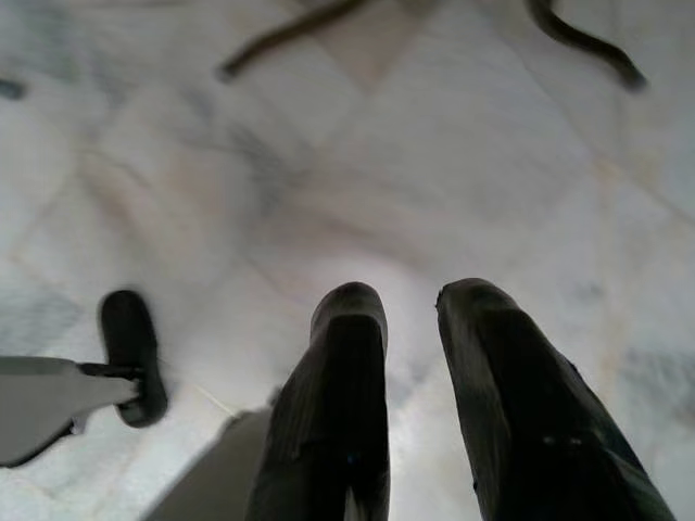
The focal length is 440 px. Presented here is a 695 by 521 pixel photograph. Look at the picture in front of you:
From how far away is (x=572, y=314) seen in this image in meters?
0.66

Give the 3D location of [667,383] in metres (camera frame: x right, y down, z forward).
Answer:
(0.476, 0.190, 0.659)

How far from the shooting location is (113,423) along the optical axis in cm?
65.5

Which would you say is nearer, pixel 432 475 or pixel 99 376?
pixel 99 376

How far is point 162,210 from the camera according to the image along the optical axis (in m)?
0.67

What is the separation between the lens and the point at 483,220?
670mm

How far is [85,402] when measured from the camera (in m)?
0.48

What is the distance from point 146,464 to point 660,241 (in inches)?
33.33

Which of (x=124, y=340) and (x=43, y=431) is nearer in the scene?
(x=43, y=431)

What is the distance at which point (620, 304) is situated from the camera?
2.182ft

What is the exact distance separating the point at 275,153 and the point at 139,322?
0.32 metres

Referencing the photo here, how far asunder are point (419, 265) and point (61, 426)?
0.48 m

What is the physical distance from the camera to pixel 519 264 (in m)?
0.67

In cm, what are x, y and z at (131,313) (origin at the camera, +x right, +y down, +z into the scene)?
(-31.7, 8.2, 64.0)

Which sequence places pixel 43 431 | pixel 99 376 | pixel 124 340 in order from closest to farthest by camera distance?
pixel 43 431 → pixel 99 376 → pixel 124 340

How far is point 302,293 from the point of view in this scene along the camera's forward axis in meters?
0.66

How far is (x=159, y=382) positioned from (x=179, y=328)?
0.08 meters

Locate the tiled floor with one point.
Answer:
(455, 141)
